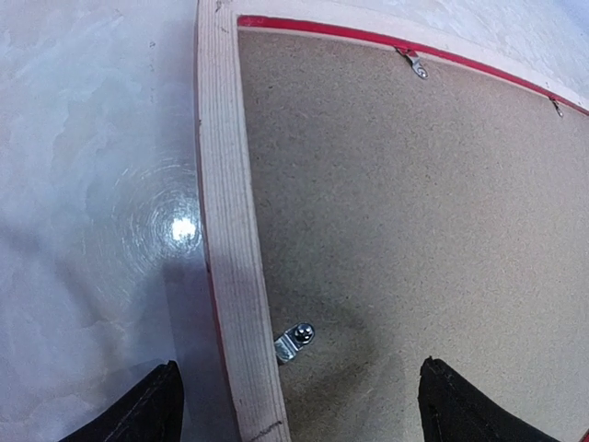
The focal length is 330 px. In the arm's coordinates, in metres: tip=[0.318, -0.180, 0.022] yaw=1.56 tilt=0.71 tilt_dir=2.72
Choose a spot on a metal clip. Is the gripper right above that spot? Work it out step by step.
Metal clip: at (299, 335)
Where the gripper would land: (294, 378)
Offset right in the picture ≈ 0.002 m
Offset up in the picture ≈ 0.015 m
Picture right, in the arm's axes = (cos(yaw), sin(yaw)) = (cos(1.56), sin(1.56)) = (0.011, 1.000)
Picture up, in the arm's axes = (-sin(yaw), cos(yaw)) = (-1.000, 0.011)
Move = offset right × picture right + offset up × picture up = 0.002 × (0.011, 1.000) + 0.015 × (-1.000, 0.011) = (-0.015, 0.002) m
New position = tip + move = (0.318, -0.180) + (-0.015, 0.002) = (0.303, -0.178) m
Distance to move = √((-0.015)² + 0.002²) = 0.015 m
Lined up (within 0.02 m)? 0.015 < 0.02, so yes
